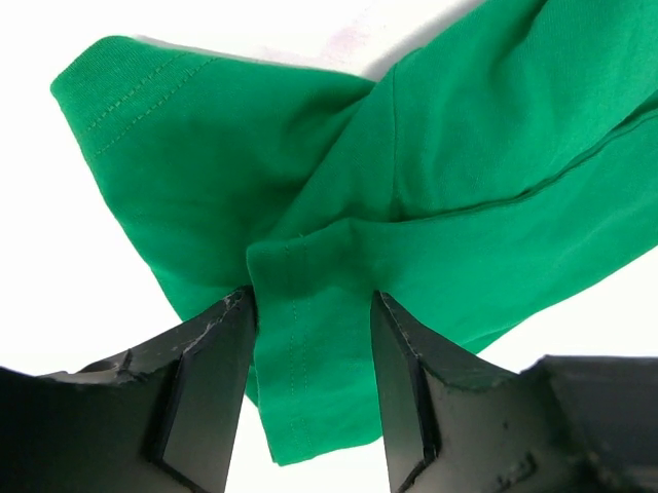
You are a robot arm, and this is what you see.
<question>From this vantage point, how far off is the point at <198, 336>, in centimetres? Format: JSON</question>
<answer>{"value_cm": 9.5}</answer>
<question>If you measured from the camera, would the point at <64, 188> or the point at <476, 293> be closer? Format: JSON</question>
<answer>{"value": "point at <64, 188>"}</answer>
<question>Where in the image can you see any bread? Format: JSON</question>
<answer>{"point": null}</answer>
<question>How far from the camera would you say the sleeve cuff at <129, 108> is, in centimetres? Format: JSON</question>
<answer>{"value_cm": 11.7}</answer>
